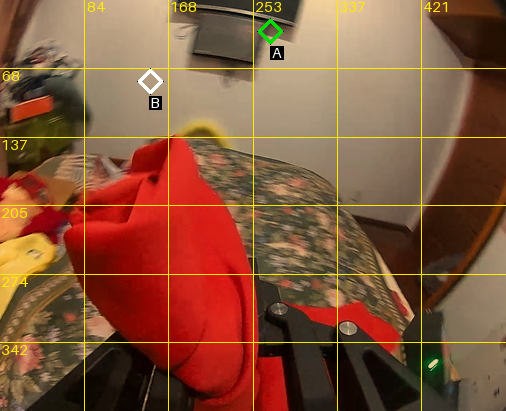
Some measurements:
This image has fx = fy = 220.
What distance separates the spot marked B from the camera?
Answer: 1.128 m.
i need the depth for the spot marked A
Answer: 1.025 m.
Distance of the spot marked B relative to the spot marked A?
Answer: 0.807 m.
